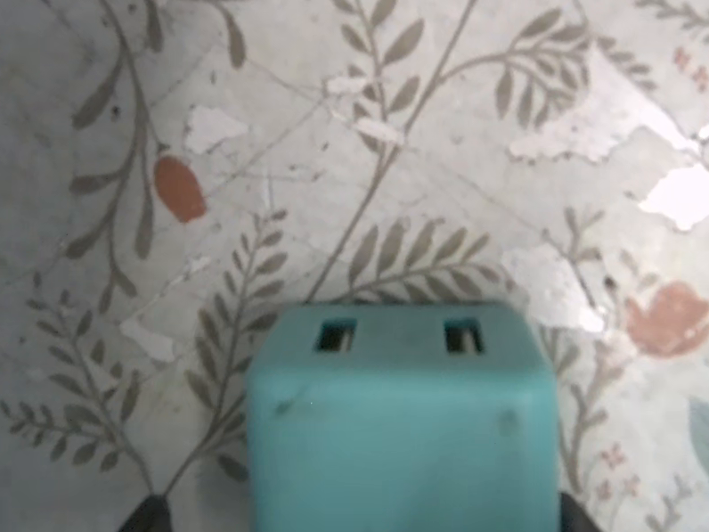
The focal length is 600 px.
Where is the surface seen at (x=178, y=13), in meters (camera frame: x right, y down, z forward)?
(-0.027, -0.037, 0.089)

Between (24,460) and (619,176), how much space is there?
0.373 feet

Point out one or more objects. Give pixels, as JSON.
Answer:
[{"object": "teal plug", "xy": [401, 486]}]

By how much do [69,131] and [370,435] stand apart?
0.07 m

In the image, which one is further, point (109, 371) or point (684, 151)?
point (109, 371)

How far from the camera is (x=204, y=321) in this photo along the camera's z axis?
10.4 centimetres

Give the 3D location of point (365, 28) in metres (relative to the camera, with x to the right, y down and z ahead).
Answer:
(0.002, -0.033, 0.087)

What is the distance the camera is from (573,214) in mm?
92

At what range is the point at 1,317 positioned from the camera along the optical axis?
0.11 meters

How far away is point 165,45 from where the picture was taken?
0.09 metres

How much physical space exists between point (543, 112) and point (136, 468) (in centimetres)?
9.1

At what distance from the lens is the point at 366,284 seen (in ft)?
0.32

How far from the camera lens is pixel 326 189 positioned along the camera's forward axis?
9.5 cm

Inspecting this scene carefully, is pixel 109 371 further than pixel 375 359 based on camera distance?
Yes

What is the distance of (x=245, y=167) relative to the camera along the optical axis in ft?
0.31

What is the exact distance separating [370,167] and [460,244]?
0.72 inches

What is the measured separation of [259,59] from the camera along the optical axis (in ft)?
0.29

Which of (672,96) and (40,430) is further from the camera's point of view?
(40,430)
